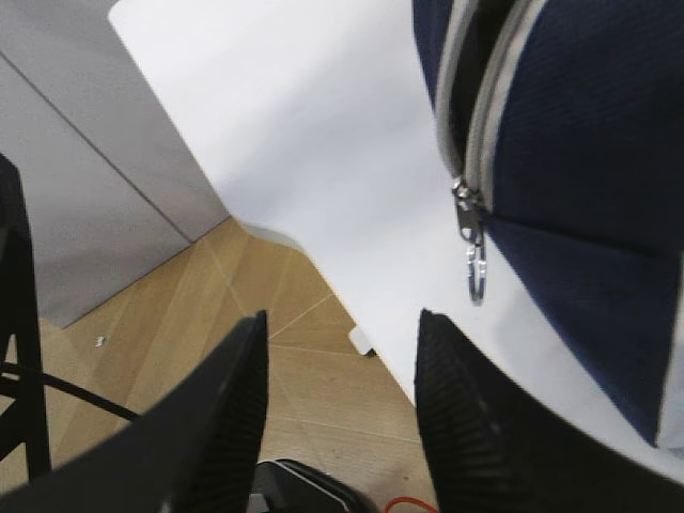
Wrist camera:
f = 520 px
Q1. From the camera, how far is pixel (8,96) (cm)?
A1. approximately 99.1 centimetres

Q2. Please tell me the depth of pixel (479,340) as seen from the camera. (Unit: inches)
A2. approximately 9.3 inches

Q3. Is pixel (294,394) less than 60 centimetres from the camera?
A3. no

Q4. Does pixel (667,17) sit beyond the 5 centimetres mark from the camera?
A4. yes

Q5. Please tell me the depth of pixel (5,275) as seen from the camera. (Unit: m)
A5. approximately 0.397 metres

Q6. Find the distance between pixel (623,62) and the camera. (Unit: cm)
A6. approximately 9.5 centimetres

